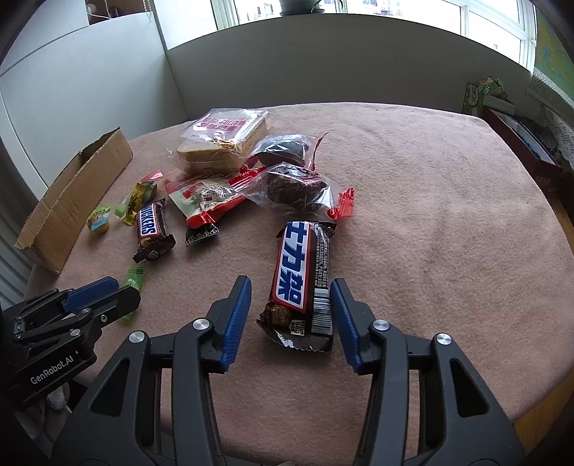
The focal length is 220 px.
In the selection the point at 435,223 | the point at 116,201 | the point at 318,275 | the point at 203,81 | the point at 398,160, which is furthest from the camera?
the point at 203,81

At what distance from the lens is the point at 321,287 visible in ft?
0.366

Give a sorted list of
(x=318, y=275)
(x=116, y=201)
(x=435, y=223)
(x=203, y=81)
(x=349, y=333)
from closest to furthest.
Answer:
1. (x=349, y=333)
2. (x=318, y=275)
3. (x=435, y=223)
4. (x=116, y=201)
5. (x=203, y=81)

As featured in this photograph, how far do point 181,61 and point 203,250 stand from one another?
0.811m

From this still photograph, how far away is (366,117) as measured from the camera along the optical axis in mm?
264

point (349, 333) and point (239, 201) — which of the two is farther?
point (239, 201)

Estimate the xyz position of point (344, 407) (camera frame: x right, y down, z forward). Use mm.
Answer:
(28, 92, 81)

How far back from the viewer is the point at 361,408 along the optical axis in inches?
3.10

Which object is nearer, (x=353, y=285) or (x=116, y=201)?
(x=353, y=285)

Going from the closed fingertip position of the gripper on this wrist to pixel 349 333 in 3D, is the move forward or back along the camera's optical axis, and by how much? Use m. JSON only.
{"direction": "back", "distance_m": 0.054}

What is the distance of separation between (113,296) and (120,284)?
0.049m

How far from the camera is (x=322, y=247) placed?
0.408ft

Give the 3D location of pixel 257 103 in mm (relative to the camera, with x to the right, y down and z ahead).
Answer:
(-112, -444, 706)

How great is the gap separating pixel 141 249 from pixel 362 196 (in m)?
0.181

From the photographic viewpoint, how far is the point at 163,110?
0.609 m

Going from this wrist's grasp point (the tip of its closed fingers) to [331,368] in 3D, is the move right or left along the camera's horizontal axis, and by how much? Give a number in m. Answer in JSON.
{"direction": "right", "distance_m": 0.022}

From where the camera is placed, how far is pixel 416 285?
0.115m

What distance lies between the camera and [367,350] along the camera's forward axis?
6.7cm

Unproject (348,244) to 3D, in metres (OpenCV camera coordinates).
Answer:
(0.040, 0.012, 0.143)

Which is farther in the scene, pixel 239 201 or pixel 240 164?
pixel 240 164

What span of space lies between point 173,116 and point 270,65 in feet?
1.305

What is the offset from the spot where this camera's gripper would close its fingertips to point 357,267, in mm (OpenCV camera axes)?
(43, -11, 3)

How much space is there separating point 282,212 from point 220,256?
55 millimetres

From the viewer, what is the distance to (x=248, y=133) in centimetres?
22.1

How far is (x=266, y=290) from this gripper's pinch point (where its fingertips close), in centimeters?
1.5

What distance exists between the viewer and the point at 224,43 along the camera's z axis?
52.7 centimetres

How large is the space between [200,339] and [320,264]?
0.074m
